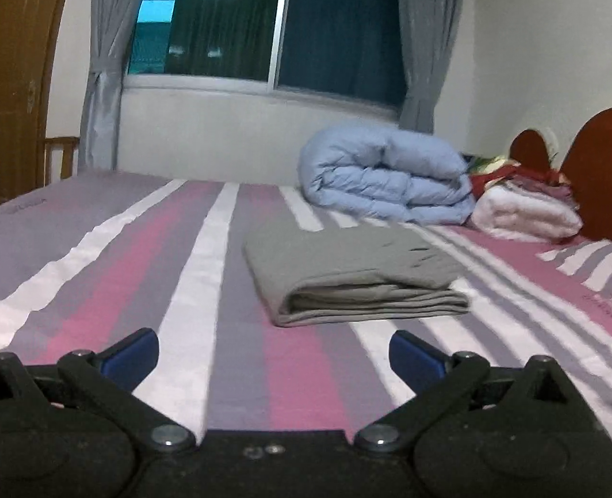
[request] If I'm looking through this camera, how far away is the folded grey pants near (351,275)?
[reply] ~380 millimetres
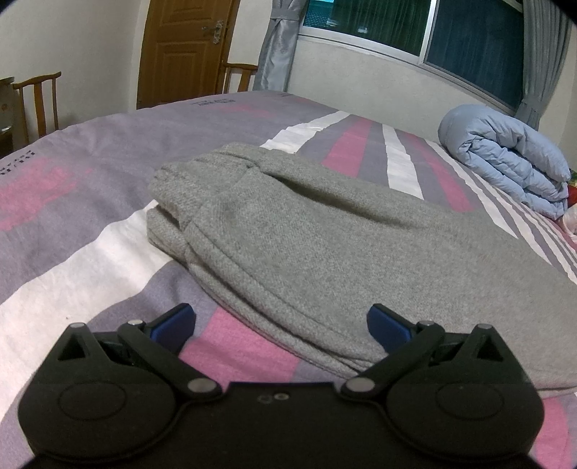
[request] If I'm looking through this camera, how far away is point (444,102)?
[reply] ~1268 millimetres
